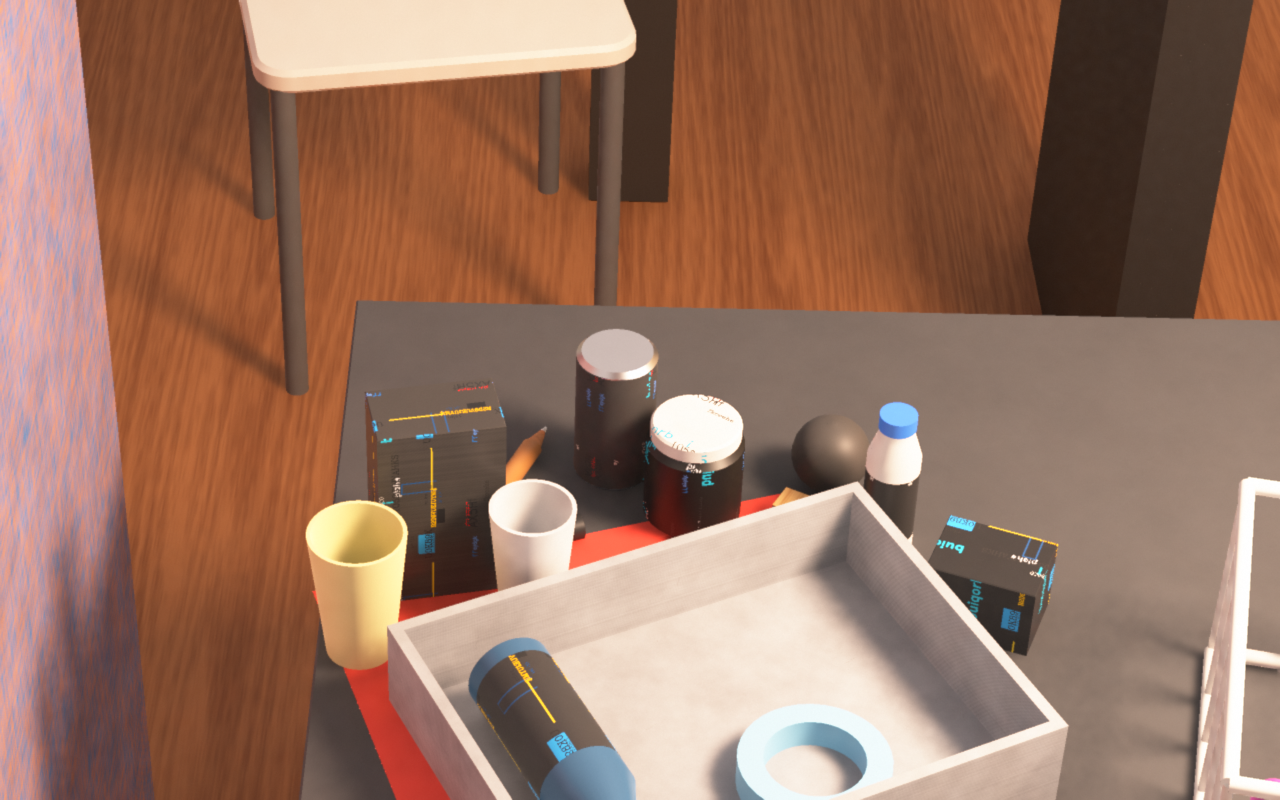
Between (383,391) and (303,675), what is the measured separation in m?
0.995

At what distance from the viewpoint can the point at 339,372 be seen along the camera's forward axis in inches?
140.48

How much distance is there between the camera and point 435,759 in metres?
2.112

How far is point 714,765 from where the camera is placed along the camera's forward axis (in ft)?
7.007

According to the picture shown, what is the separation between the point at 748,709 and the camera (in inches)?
85.96

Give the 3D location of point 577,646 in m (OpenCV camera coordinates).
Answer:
(-0.048, 0.189, 2.231)

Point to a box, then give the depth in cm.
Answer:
(997, 578), 222.0 cm

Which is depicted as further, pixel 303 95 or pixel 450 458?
pixel 303 95

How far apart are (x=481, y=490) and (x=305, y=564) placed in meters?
1.106

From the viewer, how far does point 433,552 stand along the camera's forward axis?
7.367 feet

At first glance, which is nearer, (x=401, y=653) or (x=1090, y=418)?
(x=401, y=653)

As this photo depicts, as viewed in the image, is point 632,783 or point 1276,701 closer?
point 632,783

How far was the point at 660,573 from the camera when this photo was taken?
222.7 cm

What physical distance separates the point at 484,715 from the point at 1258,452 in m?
0.736

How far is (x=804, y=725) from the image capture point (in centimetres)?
214.2

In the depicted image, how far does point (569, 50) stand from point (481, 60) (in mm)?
102

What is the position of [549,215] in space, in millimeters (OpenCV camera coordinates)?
(-120, -244, 3851)

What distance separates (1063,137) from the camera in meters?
3.574
